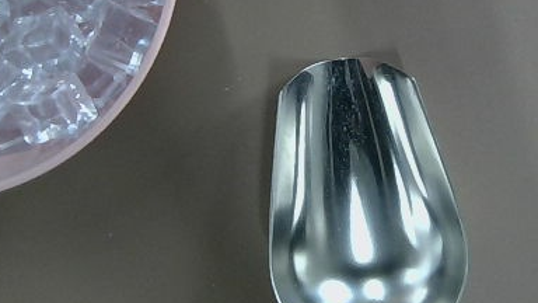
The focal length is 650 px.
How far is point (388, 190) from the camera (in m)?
0.328
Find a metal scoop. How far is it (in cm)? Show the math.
Location: (367, 241)
Edge pixels: (271, 245), (465, 245)
Size in the image = 465 - 271 = 194 px
Actual size ~ 9.6 cm
Depth = focal length * actual size / size in the image = 650 * 9.6 / 194 = 32.2 cm
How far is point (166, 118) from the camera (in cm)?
34.2
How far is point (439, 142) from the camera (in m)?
0.354
